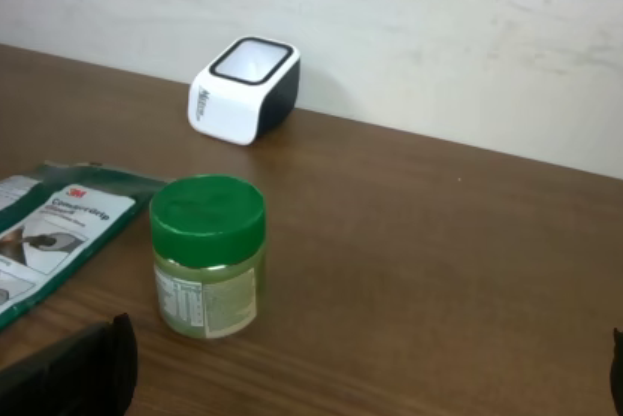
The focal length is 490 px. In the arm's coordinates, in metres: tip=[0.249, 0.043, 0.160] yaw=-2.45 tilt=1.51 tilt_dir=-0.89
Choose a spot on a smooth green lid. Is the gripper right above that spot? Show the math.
Smooth green lid: at (209, 205)
Going straight down, the gripper lands: below the picture
Gap right in the picture ~ -0.082 m
Gap up in the picture ~ 0.173 m
Picture right, in the arm's axes = (cos(yaw), sin(yaw)) = (cos(-2.45), sin(-2.45)) = (-0.770, -0.638)
Picture up, in the arm's axes = (-sin(yaw), cos(yaw)) = (0.638, -0.770)
Move = gap right * picture right + gap up * picture up = -0.082 * (-0.770, -0.638) + 0.173 * (0.638, -0.770) = (0.174, -0.081) m
Target = tip + move = (0.249, 0.043) + (0.174, -0.081) = (0.423, -0.038) m
Length of the move = sqrt(0.174**2 + (-0.081)**2) = 0.192 m
Lined up (within 0.02 m)? 0.192 >= 0.02, so no
